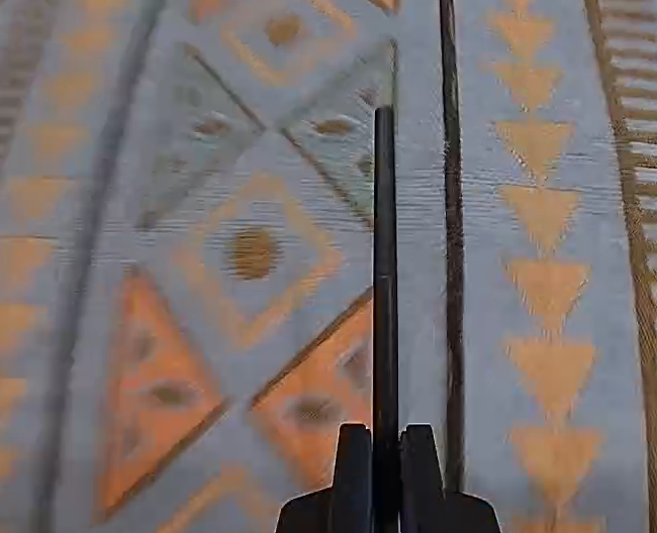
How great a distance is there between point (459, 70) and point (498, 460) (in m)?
0.148

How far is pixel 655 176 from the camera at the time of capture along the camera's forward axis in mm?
204

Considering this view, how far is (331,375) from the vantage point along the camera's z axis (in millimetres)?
196

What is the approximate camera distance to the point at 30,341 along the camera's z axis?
217 millimetres

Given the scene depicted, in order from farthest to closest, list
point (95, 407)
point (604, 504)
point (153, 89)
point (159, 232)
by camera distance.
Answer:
point (153, 89) > point (159, 232) > point (95, 407) > point (604, 504)

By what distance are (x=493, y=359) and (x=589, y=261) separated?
0.048 meters

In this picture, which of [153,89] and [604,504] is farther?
[153,89]

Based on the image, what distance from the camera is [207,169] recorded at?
23.4cm

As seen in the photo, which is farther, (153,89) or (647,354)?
(153,89)

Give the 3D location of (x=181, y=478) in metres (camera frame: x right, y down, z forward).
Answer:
(-0.048, 0.068, 0.190)

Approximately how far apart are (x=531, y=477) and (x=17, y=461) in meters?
0.177

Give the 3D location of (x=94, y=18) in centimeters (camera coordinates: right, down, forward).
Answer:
(-11.9, -12.4, 28.0)

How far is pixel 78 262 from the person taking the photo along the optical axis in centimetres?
22.7

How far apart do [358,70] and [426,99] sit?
31 mm

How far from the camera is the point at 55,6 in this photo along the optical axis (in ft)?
0.954

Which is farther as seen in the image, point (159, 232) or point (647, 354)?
point (159, 232)

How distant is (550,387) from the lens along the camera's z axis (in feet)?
0.598

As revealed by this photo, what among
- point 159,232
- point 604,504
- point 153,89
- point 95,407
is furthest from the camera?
point 153,89

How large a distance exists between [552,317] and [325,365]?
7.5 cm

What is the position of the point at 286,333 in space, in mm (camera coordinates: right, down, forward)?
(-14, 22, 204)

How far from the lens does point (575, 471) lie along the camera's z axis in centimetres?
17.0

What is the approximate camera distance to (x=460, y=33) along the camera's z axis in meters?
0.241

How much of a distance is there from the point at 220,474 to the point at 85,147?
148mm
